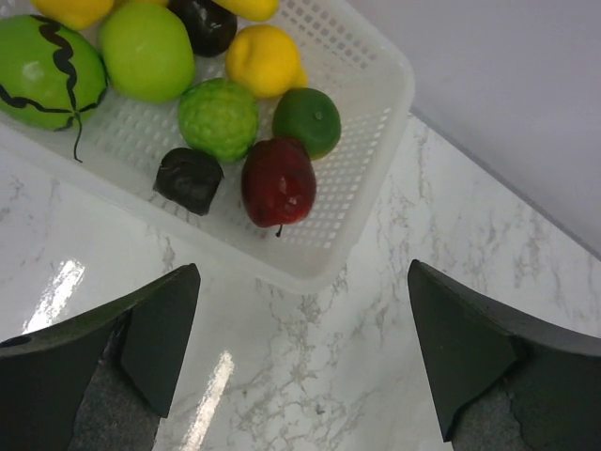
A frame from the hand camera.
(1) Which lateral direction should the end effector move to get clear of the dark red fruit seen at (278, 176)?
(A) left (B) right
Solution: (B) right
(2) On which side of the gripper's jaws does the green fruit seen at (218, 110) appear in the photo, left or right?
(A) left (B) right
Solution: (A) left
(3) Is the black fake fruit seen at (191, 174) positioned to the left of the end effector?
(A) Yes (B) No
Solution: (A) Yes
